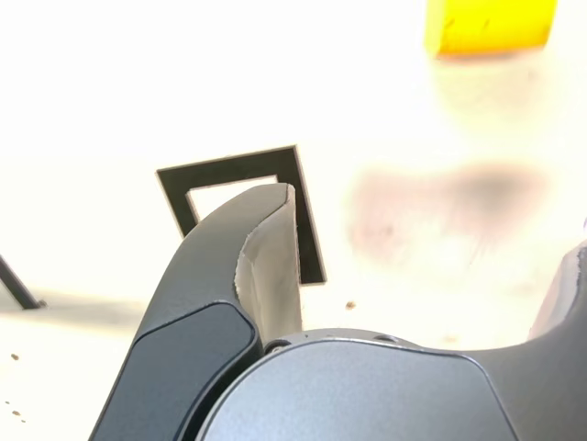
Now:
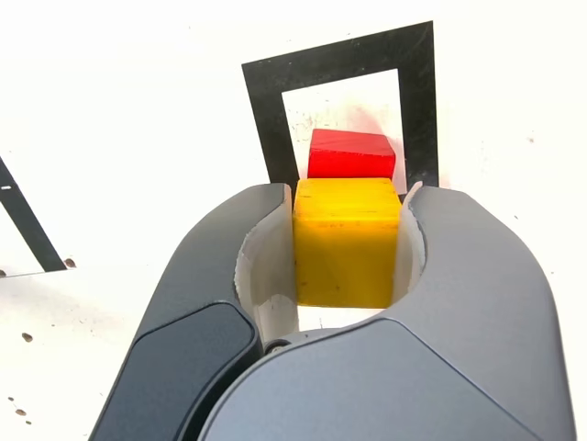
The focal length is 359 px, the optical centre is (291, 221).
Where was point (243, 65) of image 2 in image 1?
[157, 170]
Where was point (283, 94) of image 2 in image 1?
[190, 189]
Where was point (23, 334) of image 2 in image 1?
[12, 355]
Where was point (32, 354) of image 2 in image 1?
[21, 368]
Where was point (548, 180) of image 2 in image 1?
[408, 259]
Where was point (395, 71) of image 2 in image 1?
[274, 175]
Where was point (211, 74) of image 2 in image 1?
[133, 175]
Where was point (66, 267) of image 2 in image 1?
[40, 306]
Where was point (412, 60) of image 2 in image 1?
[285, 170]
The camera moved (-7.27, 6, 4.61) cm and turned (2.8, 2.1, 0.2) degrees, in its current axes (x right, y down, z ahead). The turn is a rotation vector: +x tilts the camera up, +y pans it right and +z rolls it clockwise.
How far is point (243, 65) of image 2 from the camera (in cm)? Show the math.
Match in image 1: (157, 170)
Lens distortion: small
With the camera's turn undone = (157, 170) rotated by (-2.8, -2.1, -0.2) degrees = (142, 188)
Shift in y = 188 - 65 = 123 px
Pixels from centre = 188 - 221 = -33 px
Depth = (focal length · move down - pixels from centre · move ahead) / shift = (359 · 6 - (-33) · 4.61) / 123 = (2154 - (-152.13)) / 123 = 2306.13 / 123 = 18.7 cm
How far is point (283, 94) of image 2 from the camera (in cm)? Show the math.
Match in image 1: (190, 189)
Lens distortion: small
With the camera's turn undone = (190, 189) rotated by (-2.8, -2.1, -0.2) degrees = (176, 207)
Shift in y = 207 - 94 = 113 px
Pixels from centre = 207 - 221 = -14 px
Depth = (focal length · move down - pixels from centre · move ahead) / shift = (359 · 6 - (-14) · 4.61) / 113 = (2154 - (-64.54)) / 113 = 2218.54 / 113 = 19.6 cm
